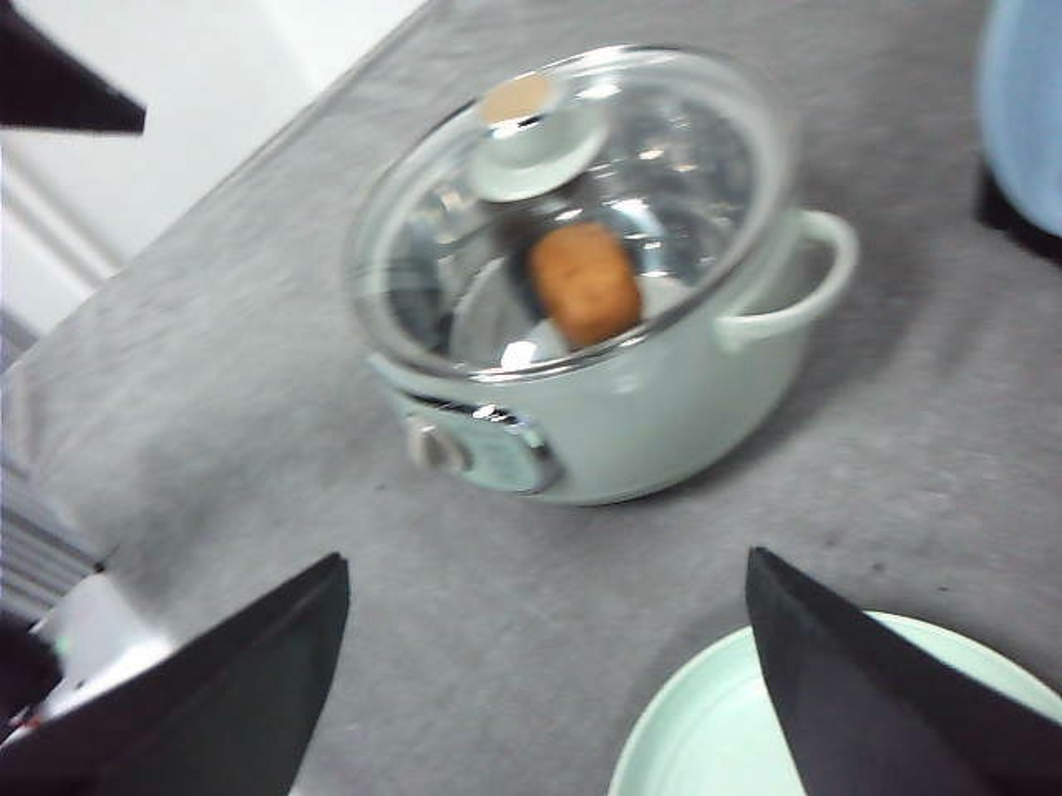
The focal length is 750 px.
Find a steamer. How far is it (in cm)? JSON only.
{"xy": [664, 415], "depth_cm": 34.7}
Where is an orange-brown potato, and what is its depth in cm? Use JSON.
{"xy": [584, 284], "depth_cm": 40.0}
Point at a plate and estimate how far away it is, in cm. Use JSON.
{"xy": [711, 730], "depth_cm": 33.2}
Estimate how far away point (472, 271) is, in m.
0.49
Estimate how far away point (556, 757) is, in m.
0.36
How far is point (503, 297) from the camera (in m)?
0.50
